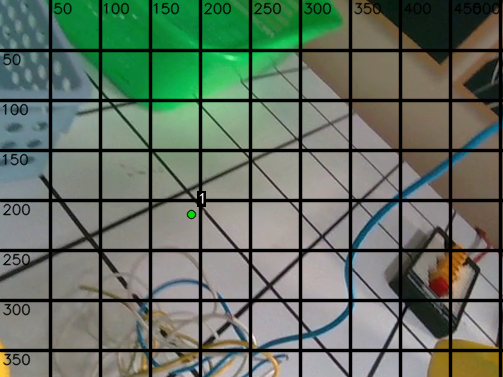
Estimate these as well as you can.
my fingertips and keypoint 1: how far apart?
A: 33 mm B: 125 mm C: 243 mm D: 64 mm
C
